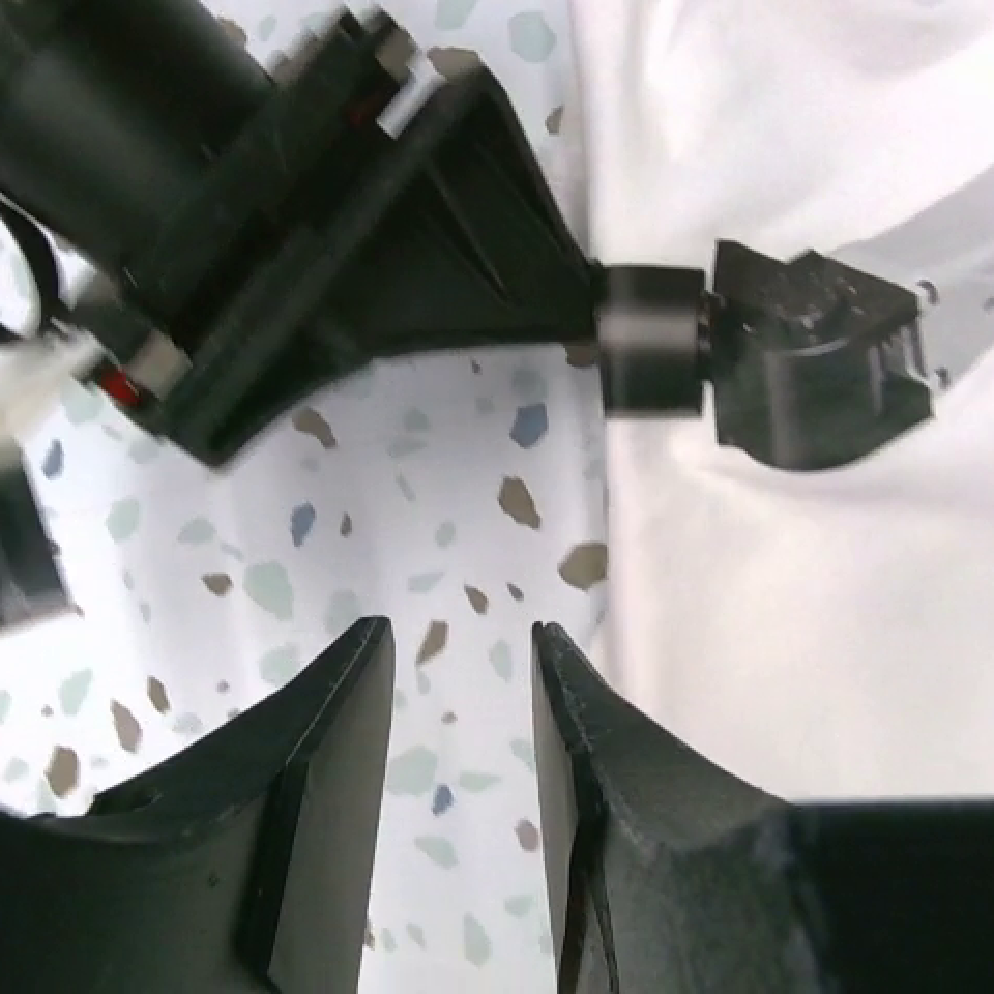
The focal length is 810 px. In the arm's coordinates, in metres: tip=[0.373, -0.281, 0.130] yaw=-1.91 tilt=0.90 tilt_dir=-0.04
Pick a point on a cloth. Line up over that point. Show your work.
Cloth: at (920, 620)
Going straight down, the gripper lands at: (603, 581)
Gap right in the image ≈ 0.090 m
Gap up in the image ≈ -0.006 m
Image right, in the arm's axes = (cos(yaw), sin(yaw)) = (cos(-1.91), sin(-1.91)) = (-0.333, -0.943)
Image up, in the arm's axes = (-sin(yaw), cos(yaw)) = (0.943, -0.333)
Move = gap right × image right + gap up × image up = 0.090 × (-0.333, -0.943) + (-0.006) × (0.943, -0.333) = (-0.036, -0.083) m
Target = tip + move = (0.373, -0.281) + (-0.036, -0.083) = (0.337, -0.364) m
Distance to move = √((-0.036)² + (-0.083)²) = 0.090 m
Lined up before moving (within 0.02 m)? 0.090 ≥ 0.02, so no
